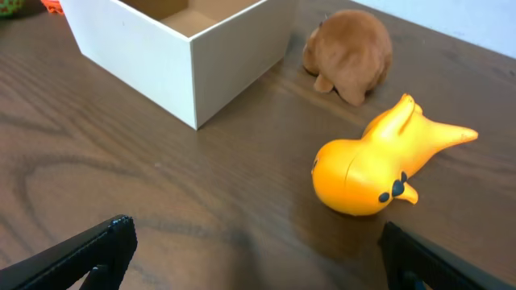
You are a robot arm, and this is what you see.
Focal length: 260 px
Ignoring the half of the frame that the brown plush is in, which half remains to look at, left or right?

left

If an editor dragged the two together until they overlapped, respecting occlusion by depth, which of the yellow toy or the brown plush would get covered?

the brown plush

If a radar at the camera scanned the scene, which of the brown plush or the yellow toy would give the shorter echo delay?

the yellow toy

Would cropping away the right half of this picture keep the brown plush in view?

no

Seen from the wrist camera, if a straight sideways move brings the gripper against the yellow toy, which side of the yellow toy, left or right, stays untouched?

right

